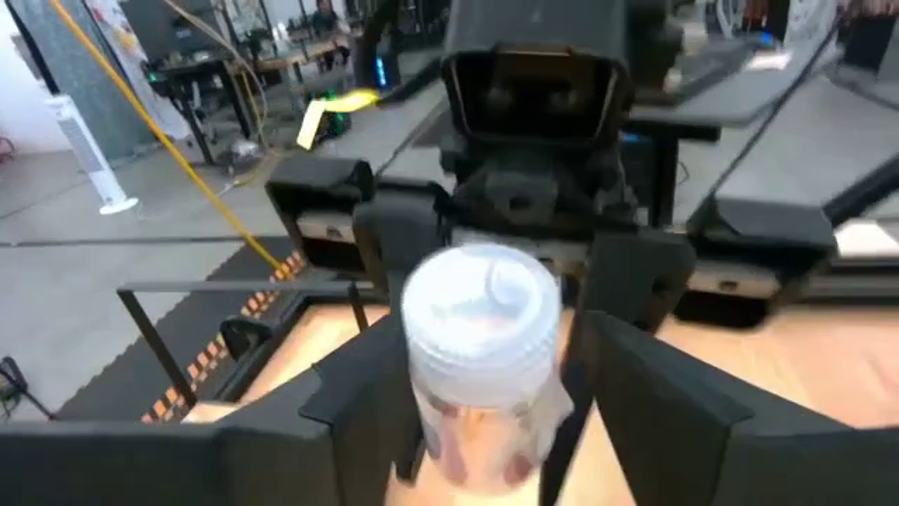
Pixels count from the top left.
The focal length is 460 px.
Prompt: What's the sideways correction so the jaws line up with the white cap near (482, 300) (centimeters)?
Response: Left 0.4 cm.

